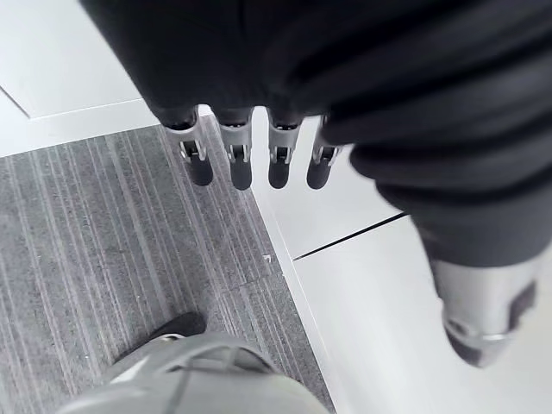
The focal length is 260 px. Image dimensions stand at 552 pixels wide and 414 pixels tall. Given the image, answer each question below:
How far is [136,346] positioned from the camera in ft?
1.744

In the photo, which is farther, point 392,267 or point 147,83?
point 392,267

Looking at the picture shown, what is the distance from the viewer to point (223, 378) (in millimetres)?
214

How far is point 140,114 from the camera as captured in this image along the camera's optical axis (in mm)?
569

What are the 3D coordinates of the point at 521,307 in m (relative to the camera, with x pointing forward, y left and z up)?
(0.117, -0.107, -0.042)

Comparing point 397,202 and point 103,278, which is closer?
point 397,202

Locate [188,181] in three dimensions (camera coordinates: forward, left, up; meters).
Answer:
(0.638, 0.232, 0.077)

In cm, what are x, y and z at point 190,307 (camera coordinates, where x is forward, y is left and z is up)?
(57.1, 20.4, -20.5)

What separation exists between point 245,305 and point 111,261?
301mm

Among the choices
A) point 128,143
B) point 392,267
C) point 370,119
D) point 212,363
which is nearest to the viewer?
point 370,119

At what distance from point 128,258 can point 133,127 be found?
300 millimetres

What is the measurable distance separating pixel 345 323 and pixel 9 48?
0.626 metres

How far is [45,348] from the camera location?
1.618ft

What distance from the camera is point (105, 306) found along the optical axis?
0.534 m

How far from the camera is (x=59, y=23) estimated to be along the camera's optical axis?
32.6 cm

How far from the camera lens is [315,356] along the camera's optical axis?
601mm

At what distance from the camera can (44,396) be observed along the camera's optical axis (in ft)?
1.557

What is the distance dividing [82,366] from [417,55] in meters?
0.694

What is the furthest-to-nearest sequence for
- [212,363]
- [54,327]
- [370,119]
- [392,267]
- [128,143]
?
[128,143] → [54,327] → [392,267] → [212,363] → [370,119]

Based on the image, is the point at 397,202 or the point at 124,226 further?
the point at 124,226

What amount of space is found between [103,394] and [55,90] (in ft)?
1.580

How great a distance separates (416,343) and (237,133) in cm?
36.7

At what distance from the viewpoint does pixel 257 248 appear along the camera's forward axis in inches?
25.10
